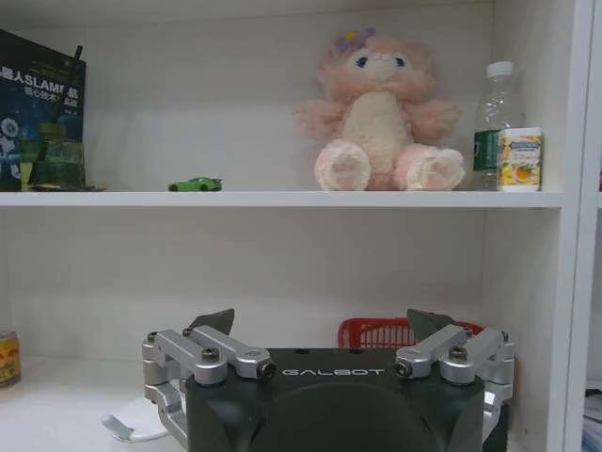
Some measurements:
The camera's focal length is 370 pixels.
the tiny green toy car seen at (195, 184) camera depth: 56.2 centimeters
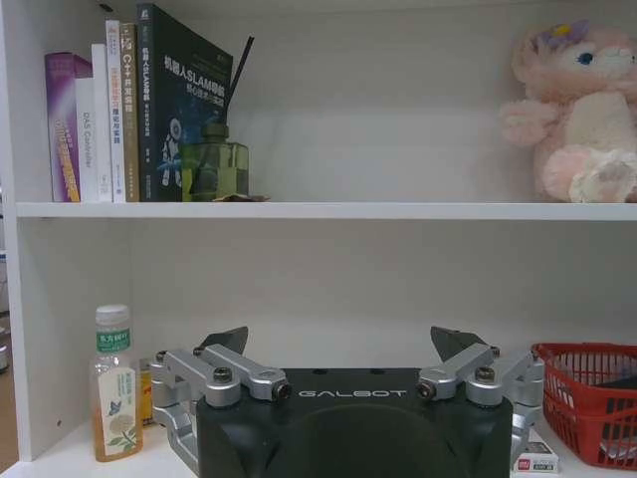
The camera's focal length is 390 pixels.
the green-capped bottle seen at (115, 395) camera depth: 51.8 centimeters
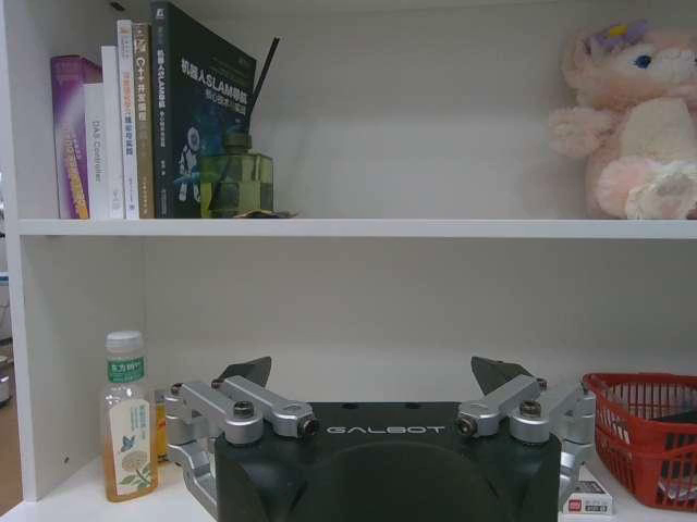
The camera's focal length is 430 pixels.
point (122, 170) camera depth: 52.6 centimeters
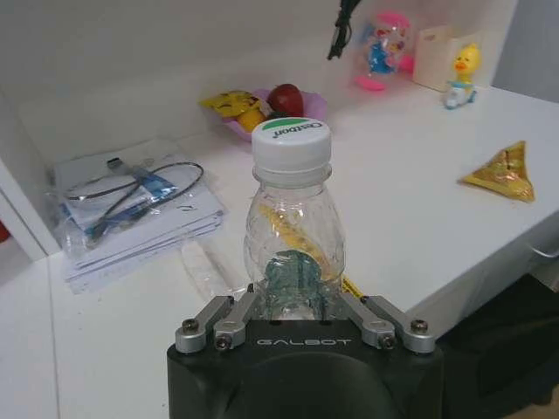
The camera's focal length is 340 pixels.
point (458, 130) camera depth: 67.4 centimeters
